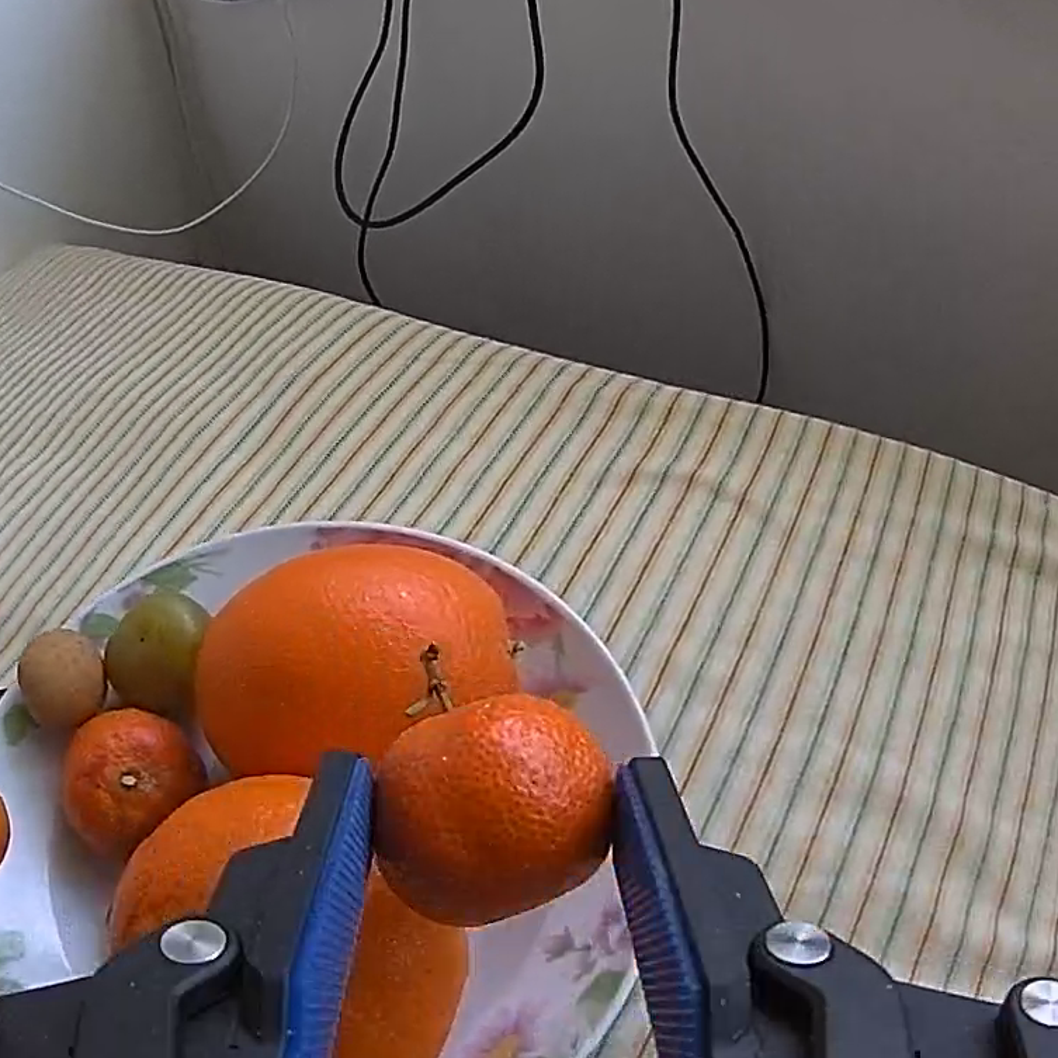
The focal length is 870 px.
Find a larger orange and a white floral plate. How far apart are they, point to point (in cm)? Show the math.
Larger orange: at (308, 665), depth ≈ 17.6 cm
White floral plate: at (550, 975), depth ≈ 16.8 cm
Difference in the image plane ≈ 8.3 cm
Depth difference = 17.6 − 16.8 = 0.8 cm
Total distance = √(difference in the image plane² + depth difference²) = √(8.3² + 0.8²) = 8.3 cm
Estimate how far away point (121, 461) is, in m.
0.326
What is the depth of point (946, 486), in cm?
27.3
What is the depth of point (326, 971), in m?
0.083
